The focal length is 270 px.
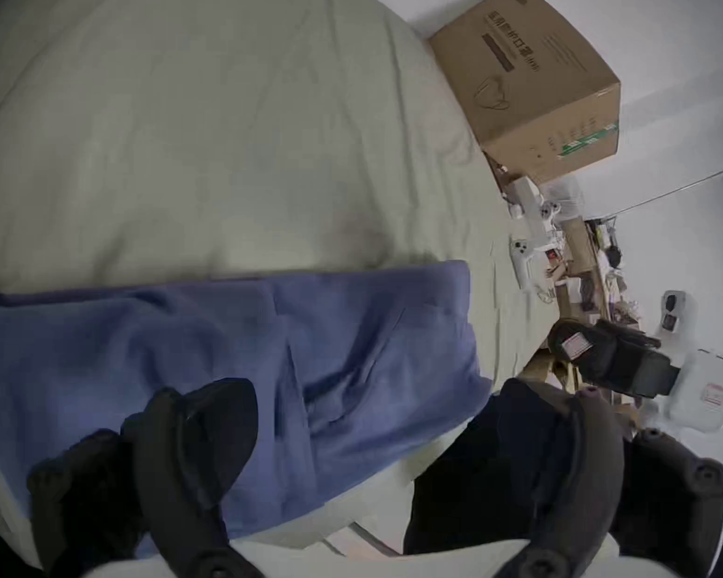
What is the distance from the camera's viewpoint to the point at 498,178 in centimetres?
69.1

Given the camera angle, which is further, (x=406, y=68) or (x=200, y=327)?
(x=406, y=68)

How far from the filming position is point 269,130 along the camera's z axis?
0.20 meters

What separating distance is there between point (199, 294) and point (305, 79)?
10.58 inches

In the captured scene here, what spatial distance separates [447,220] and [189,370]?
368 millimetres

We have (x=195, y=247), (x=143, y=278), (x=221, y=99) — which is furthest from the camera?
(x=221, y=99)

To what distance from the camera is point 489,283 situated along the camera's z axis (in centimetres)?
43.8

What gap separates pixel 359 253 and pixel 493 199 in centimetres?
51.5

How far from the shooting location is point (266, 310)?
16.0 centimetres

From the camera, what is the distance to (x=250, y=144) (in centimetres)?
18.8

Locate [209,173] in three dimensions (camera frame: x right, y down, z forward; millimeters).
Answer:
(-113, -82, 162)

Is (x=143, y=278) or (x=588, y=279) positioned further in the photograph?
(x=588, y=279)

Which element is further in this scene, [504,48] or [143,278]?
[504,48]

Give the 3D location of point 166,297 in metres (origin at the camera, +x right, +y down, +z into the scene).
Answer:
(-0.113, 0.007, 0.128)

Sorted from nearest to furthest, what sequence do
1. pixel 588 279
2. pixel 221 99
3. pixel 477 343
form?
pixel 221 99
pixel 477 343
pixel 588 279

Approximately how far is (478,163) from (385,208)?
17.79 inches

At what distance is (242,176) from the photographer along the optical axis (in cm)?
18.0

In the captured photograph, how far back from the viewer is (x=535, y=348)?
22.81 inches

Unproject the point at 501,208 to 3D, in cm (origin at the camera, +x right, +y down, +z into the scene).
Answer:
(36.7, -20.7, 61.1)

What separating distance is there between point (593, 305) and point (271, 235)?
1.82 m

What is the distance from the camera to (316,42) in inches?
10.49

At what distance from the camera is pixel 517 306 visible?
20.67 inches

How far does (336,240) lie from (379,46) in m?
0.49
